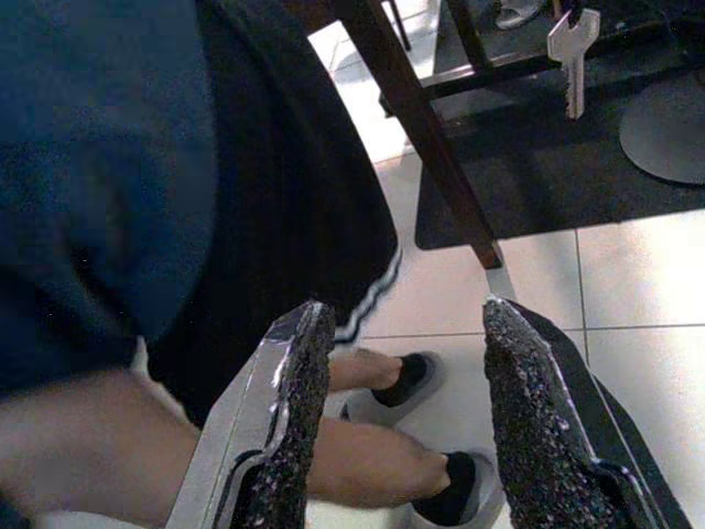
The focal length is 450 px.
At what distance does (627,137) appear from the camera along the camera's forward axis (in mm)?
863

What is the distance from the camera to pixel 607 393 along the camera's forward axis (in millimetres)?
77

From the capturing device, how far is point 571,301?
2.521 ft

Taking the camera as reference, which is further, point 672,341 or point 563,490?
point 672,341

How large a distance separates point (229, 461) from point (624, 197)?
0.92 meters

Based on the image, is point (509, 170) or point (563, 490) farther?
point (509, 170)

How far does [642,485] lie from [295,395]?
0.05 m

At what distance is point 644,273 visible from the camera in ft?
2.42

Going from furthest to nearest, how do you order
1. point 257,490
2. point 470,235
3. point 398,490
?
point 470,235 → point 398,490 → point 257,490

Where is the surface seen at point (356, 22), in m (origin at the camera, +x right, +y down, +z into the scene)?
(0.005, -0.258, 0.489)

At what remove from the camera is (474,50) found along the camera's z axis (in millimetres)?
1058

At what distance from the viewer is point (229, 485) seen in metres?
0.06

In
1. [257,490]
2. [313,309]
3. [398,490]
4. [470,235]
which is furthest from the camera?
[470,235]

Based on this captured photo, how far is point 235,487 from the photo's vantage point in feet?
0.20

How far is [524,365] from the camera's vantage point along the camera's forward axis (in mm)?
82

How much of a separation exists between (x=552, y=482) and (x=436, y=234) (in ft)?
3.00

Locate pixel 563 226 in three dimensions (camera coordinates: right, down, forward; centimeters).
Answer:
(39.9, -6.3, 84.3)

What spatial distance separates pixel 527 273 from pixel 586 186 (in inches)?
8.38

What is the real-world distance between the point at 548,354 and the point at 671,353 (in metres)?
0.75

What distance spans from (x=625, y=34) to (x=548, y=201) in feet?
1.36

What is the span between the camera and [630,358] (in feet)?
2.26

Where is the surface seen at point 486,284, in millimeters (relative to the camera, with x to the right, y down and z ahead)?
(255, 47, 850)

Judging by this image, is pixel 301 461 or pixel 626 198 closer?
pixel 301 461
